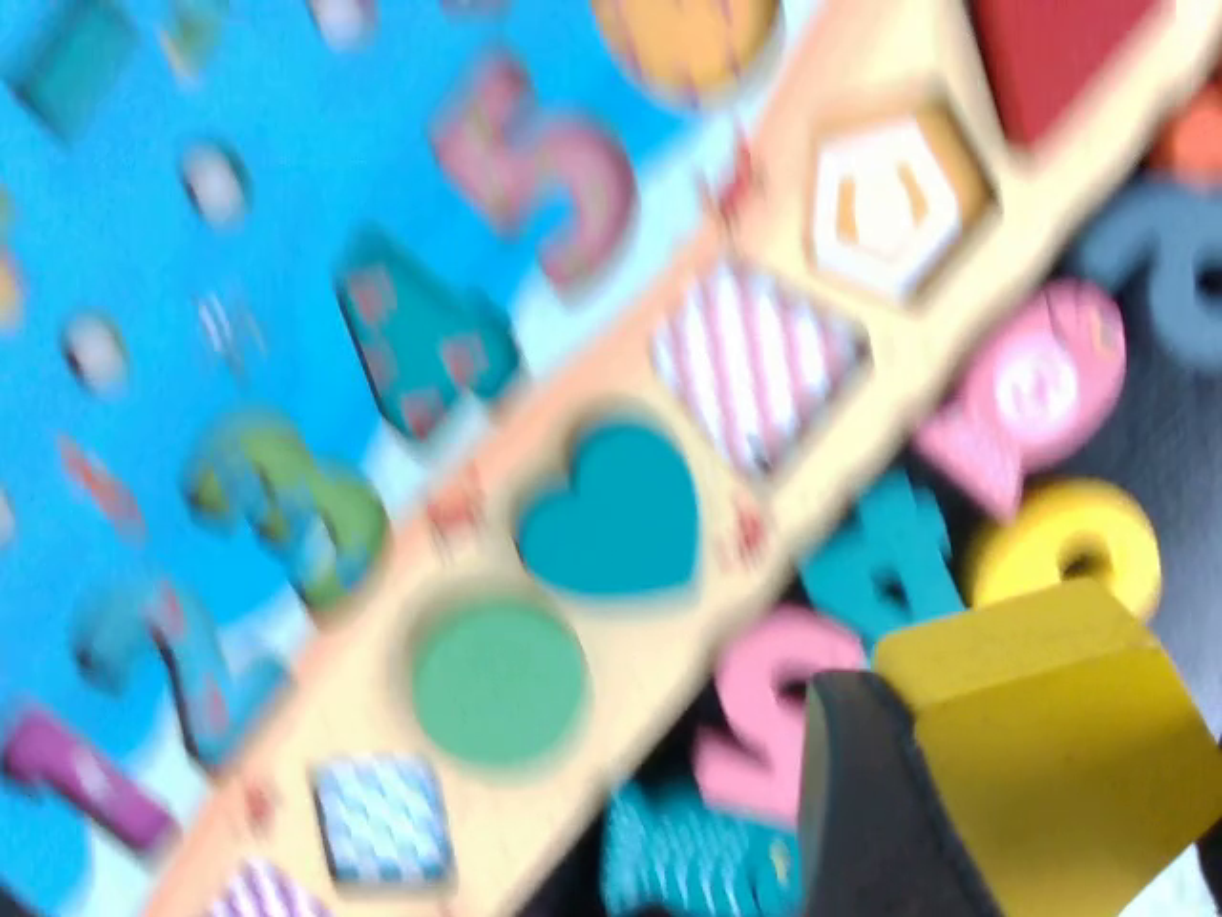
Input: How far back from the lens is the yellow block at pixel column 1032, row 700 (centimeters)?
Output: 10.3 centimeters
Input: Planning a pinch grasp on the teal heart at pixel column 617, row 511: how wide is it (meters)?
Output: 0.032 meters
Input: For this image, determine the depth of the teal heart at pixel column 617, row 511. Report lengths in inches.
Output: 8.3 inches
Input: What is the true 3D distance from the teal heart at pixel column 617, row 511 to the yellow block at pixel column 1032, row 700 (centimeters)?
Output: 11.5 centimeters
